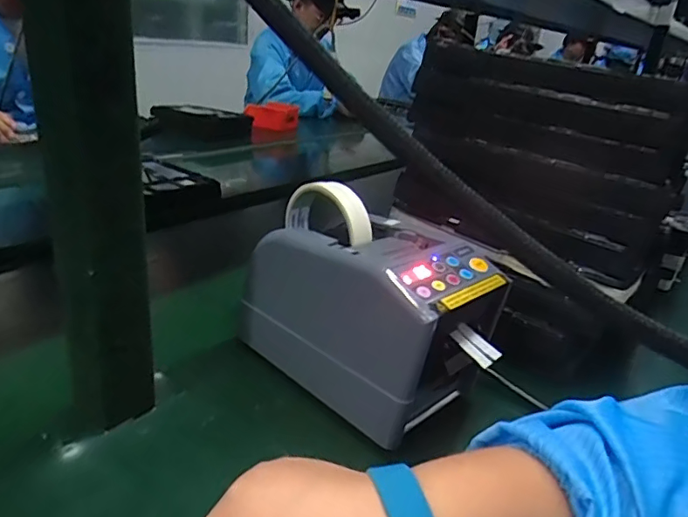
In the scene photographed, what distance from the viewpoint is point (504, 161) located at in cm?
50.4

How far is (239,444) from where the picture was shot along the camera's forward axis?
0.36 m

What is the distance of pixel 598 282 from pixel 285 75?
1668mm

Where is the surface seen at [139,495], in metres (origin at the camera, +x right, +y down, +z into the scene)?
(-0.126, 0.146, 0.318)

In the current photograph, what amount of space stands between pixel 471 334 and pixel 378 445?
104 millimetres

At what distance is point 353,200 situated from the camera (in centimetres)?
41.5

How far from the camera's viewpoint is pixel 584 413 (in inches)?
10.92

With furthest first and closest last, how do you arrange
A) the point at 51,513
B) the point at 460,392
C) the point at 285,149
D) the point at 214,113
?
the point at 285,149, the point at 214,113, the point at 460,392, the point at 51,513

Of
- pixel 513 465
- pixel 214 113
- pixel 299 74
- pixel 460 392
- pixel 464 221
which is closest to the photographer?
pixel 513 465

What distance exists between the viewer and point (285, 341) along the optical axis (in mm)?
426

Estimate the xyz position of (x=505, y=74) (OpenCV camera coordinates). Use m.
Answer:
(0.152, -0.173, 0.486)

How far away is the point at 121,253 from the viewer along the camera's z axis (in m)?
0.32

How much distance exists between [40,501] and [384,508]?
0.724ft

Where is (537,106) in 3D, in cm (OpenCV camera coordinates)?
(17.9, -14.0, 47.8)

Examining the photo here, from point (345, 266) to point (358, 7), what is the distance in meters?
1.91

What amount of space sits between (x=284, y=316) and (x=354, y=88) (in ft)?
6.03

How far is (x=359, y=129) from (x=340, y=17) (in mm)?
576

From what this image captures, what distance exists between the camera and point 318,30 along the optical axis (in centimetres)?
227.6

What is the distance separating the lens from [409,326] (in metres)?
0.33

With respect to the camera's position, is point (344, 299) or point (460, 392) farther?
point (460, 392)

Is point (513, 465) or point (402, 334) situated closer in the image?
point (513, 465)

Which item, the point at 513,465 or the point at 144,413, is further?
the point at 144,413

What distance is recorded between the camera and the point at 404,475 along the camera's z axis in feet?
0.78
